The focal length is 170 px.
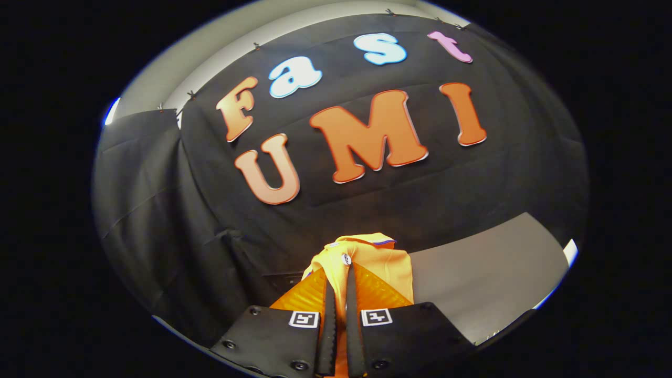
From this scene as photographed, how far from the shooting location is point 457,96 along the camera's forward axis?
0.470 m

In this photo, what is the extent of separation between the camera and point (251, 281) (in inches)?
34.62

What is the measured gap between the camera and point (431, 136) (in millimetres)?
565

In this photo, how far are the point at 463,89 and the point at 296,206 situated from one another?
1001 millimetres

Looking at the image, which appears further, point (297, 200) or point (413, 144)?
point (297, 200)

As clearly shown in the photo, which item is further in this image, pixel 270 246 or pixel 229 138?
pixel 270 246

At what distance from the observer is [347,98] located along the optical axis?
564 millimetres

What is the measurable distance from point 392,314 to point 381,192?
65.4 cm

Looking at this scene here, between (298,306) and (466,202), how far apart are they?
0.832 metres

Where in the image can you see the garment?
(380,262)

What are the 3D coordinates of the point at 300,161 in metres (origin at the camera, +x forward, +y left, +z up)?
(0.692, 0.171, 0.165)

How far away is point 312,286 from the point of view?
0.330 ft

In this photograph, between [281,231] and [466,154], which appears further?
[281,231]

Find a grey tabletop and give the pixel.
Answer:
(488,278)

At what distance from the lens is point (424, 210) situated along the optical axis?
27.45 inches

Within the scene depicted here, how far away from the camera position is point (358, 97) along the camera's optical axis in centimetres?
55.6

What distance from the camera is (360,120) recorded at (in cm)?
58.5

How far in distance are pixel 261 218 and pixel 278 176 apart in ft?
1.064

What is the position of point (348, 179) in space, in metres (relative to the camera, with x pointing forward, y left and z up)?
(0.689, -0.030, 0.077)
